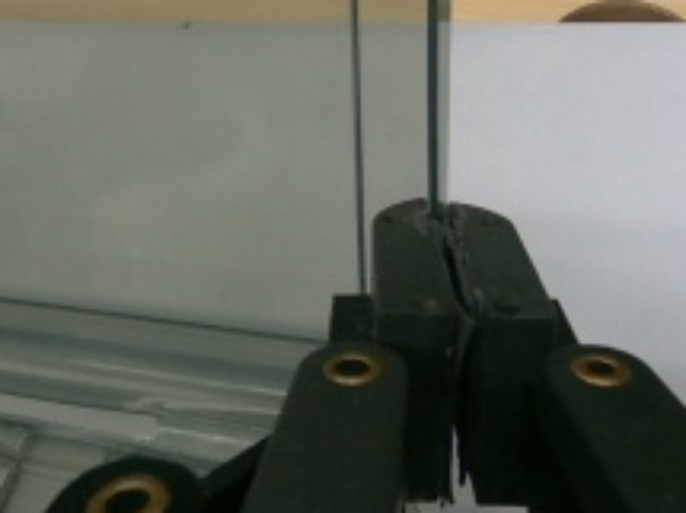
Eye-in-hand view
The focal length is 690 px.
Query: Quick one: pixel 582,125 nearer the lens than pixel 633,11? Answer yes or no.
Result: yes
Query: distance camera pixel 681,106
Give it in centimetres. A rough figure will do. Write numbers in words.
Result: eighteen centimetres
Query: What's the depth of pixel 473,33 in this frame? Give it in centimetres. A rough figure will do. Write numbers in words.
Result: twenty-one centimetres
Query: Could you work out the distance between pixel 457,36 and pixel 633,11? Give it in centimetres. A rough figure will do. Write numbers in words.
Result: seven centimetres
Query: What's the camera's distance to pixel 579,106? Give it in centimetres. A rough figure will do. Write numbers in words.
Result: nineteen centimetres
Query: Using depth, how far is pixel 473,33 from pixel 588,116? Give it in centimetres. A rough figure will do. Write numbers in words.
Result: five centimetres
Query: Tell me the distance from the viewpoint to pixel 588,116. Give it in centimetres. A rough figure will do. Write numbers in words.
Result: nineteen centimetres
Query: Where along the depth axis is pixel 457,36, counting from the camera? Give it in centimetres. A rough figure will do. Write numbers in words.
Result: twenty-one centimetres
